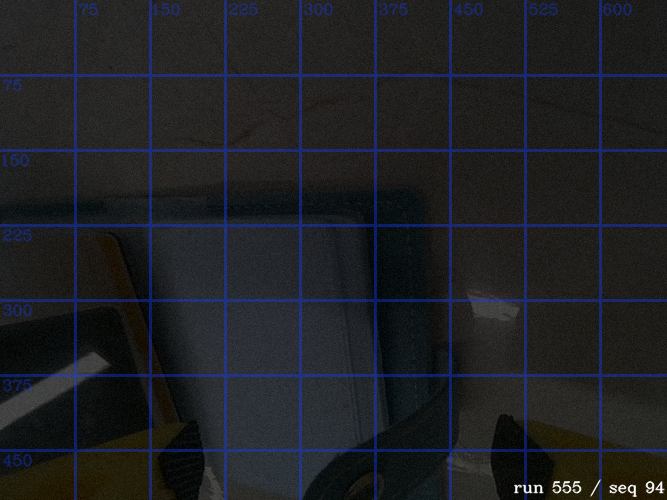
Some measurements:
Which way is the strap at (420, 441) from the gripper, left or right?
right

